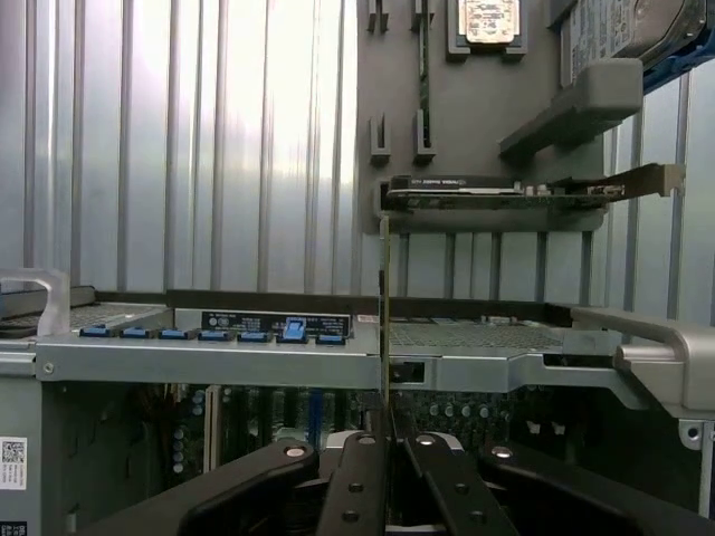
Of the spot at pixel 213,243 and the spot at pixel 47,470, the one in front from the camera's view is the spot at pixel 47,470.
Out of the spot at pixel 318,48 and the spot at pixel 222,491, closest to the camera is the spot at pixel 222,491.
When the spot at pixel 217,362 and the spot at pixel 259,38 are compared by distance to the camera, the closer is the spot at pixel 217,362.
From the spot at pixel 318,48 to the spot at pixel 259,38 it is 2.0 in.
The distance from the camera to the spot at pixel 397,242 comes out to 14.7 in.
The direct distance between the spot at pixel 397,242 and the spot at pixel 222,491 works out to 12.0 in.
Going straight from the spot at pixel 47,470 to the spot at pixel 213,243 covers 7.8 in.
